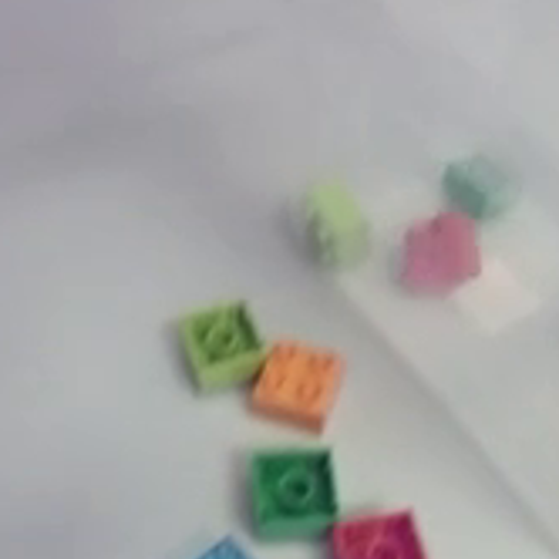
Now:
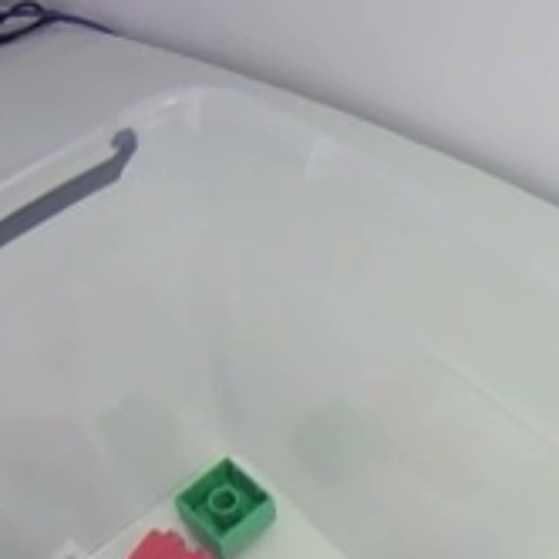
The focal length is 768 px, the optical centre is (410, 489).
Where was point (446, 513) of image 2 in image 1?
out of view
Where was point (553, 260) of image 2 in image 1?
out of view
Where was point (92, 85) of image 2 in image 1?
out of view
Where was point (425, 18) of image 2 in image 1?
out of view
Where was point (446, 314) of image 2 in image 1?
out of view
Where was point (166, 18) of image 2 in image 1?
out of view
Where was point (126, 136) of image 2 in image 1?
out of view
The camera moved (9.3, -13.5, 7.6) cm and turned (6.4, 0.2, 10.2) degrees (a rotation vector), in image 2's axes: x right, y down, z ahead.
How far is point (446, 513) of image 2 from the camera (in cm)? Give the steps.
Match in image 1: out of view, so can't triangulate
Estimated depth ≈ 26.8 cm
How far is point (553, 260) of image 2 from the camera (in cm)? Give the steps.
Match in image 1: out of view, so can't triangulate
Estimated depth ≈ 44.8 cm
